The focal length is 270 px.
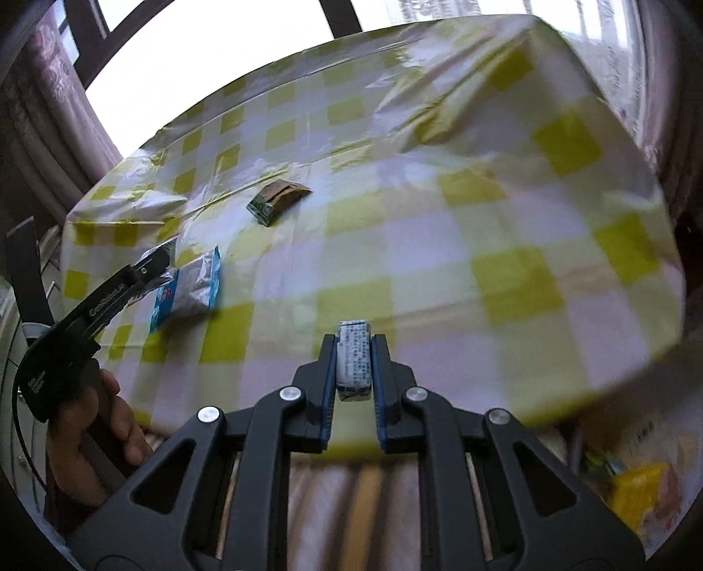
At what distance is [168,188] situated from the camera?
1.418 ft

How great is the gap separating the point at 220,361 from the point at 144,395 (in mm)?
116

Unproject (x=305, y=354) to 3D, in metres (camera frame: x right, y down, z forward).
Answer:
(-0.033, 0.054, 0.173)

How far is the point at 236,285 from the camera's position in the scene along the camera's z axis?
0.239 meters

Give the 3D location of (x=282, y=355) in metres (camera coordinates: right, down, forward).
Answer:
(-0.051, 0.056, 0.178)

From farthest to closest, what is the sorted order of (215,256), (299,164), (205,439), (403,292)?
(299,164) > (215,256) > (403,292) > (205,439)

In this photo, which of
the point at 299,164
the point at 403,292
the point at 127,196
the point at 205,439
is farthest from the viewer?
the point at 127,196

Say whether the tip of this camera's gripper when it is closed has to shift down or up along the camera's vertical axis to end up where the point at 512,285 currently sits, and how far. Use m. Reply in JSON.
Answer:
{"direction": "up", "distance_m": 0.029}

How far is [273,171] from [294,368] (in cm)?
29.2

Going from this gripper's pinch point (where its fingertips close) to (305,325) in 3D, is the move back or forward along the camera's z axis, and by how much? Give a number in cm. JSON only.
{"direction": "forward", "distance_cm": 5.9}

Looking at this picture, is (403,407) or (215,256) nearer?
(403,407)

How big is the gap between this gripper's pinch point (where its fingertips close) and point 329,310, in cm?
6.4

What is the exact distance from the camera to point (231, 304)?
225mm

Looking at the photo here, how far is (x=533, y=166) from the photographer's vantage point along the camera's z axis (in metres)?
0.195

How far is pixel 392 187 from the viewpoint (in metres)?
0.256

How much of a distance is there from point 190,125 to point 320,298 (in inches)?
22.46

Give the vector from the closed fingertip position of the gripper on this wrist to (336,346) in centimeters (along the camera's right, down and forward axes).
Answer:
(-0.9, -0.5, -1.6)

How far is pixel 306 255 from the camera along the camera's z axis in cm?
23.3

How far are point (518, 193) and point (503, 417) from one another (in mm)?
200

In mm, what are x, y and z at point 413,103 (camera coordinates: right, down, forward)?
(75, -220, 294)

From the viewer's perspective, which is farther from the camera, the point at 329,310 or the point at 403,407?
the point at 329,310

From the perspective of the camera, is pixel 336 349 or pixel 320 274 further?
pixel 320 274

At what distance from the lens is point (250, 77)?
43.5 centimetres

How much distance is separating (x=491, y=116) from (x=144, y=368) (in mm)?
452

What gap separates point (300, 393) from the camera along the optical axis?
7.6 centimetres

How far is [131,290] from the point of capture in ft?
0.431

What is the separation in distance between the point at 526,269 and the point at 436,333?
79 millimetres
